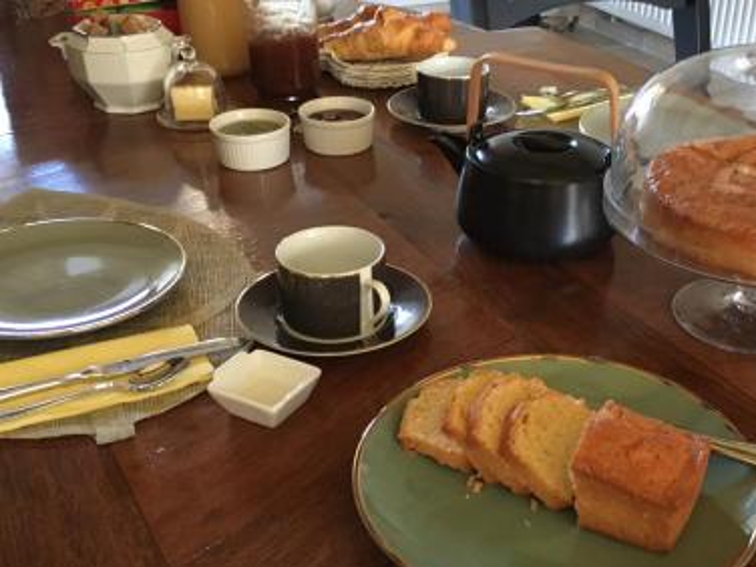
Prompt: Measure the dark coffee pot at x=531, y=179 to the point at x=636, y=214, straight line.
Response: ~3.6 in

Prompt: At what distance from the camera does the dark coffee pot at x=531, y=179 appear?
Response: ~45.7 in

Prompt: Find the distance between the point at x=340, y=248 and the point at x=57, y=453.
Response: ~11.0 in

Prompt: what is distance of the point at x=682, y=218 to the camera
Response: ~43.0 in

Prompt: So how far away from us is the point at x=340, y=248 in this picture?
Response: ~44.5 in

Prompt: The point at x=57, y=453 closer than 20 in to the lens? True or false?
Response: False

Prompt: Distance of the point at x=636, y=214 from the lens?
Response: ~44.8 in

